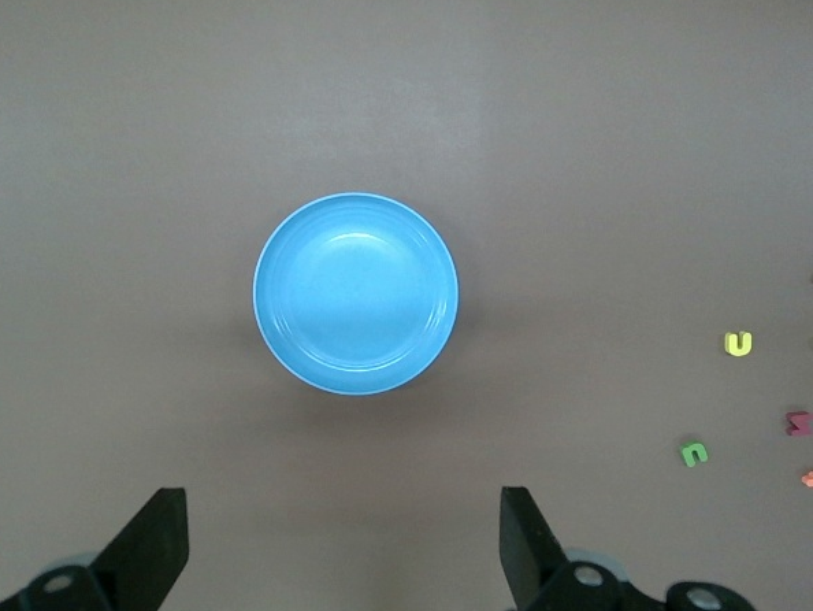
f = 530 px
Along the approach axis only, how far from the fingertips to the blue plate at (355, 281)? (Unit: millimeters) It's 367 mm.
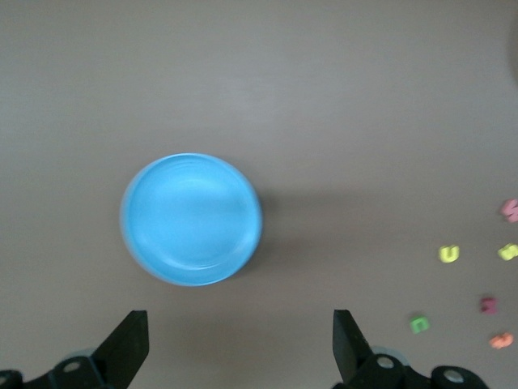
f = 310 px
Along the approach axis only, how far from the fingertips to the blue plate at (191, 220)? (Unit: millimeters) It's 307 mm.
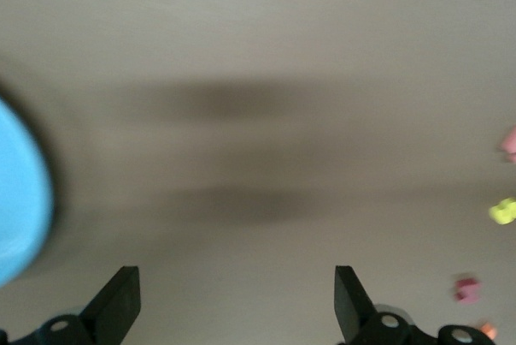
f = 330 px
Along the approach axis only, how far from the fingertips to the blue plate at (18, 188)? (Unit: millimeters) It's 83 mm.
